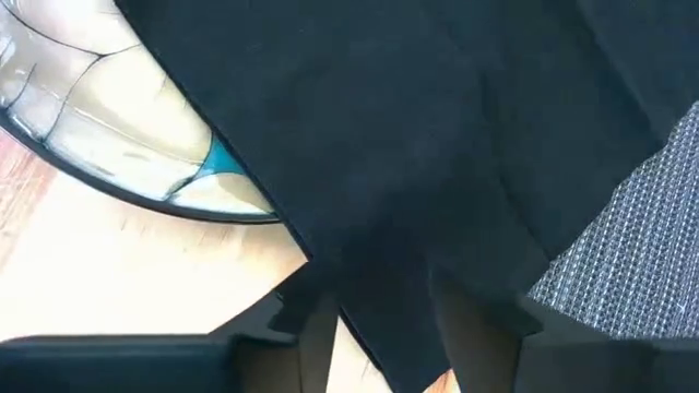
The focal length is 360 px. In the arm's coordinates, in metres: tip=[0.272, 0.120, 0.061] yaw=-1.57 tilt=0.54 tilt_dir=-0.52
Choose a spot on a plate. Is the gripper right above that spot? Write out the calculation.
Plate: pixel (120, 142)
Where the gripper would land: (348, 256)
Gap right in the image ≈ -0.086 m
Gap up in the image ≈ 0.042 m
Image right, in the arm's axes = (cos(yaw), sin(yaw)) = (cos(-1.57), sin(-1.57)) = (0.001, -1.000)
Image up, in the arm's axes = (-sin(yaw), cos(yaw)) = (1.000, 0.001)
Move = gap right × image right + gap up × image up = -0.086 × (0.001, -1.000) + 0.042 × (1.000, 0.001) = (0.042, 0.086) m
New position = tip + move = (0.272, 0.120) + (0.042, 0.086) = (0.314, 0.206) m
Distance to move = √(0.042² + 0.086²) = 0.096 m
Lined up (within 0.02 m)? 0.096 ≥ 0.02, so no
